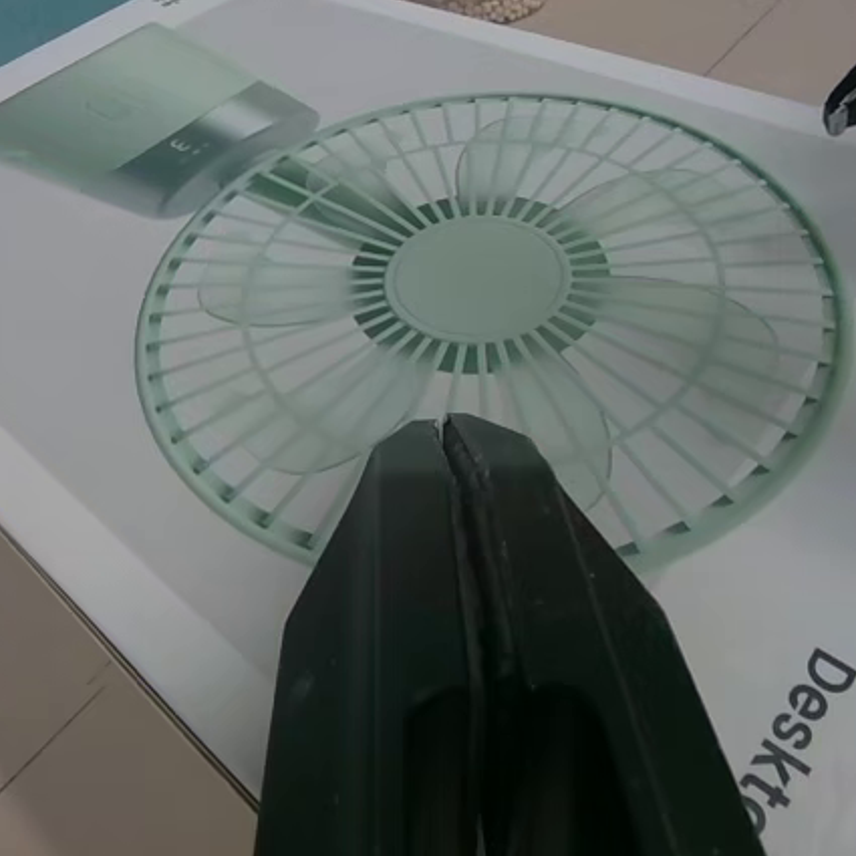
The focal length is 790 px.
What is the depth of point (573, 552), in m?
0.070
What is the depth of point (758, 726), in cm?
8.6
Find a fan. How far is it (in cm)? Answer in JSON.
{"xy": [560, 268], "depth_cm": 13.1}
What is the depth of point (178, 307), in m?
0.133
